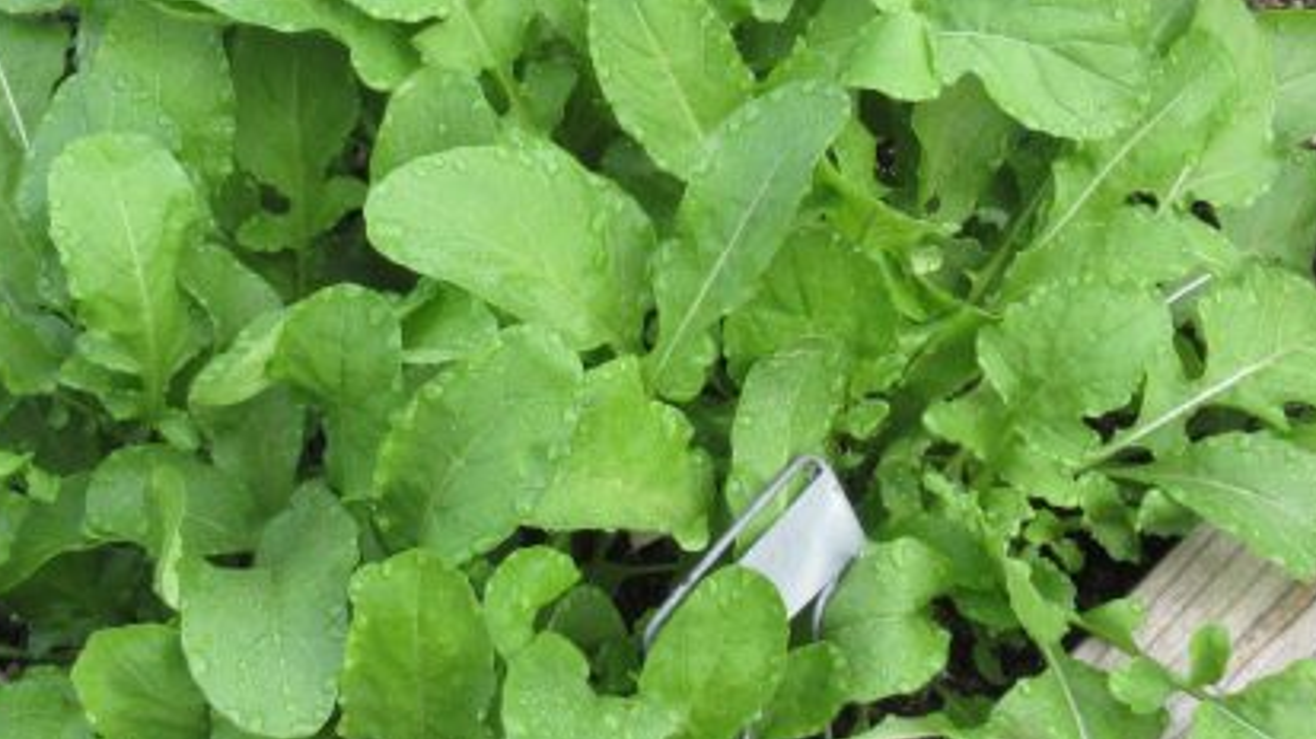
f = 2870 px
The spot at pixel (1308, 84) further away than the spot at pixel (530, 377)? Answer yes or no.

yes

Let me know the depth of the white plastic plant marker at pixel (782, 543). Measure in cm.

approx. 103.3 centimetres

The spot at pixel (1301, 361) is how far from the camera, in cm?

approx. 113.3 centimetres

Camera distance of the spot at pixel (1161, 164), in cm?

approx. 118.4 centimetres

